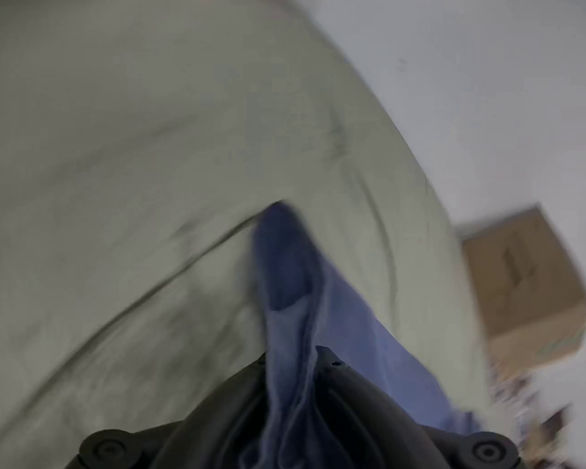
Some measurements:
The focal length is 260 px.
[request] distance from camera to the point at (352, 210)?
[reply] 0.308 metres
[request] I'm trying to tell which is farther from the camera, the point at (384, 442) or the point at (487, 315).
[reply] The point at (487, 315)
[request] How much farther from the viewer is the point at (512, 124) than the point at (370, 299)?
[reply] 0.472 metres
[request] How far away from the viewer does the point at (402, 111) sit?
[reply] 0.887 metres
[request] Please compute the straight-line distance between the point at (352, 210) and the point at (384, 442).
[reply] 0.278 metres
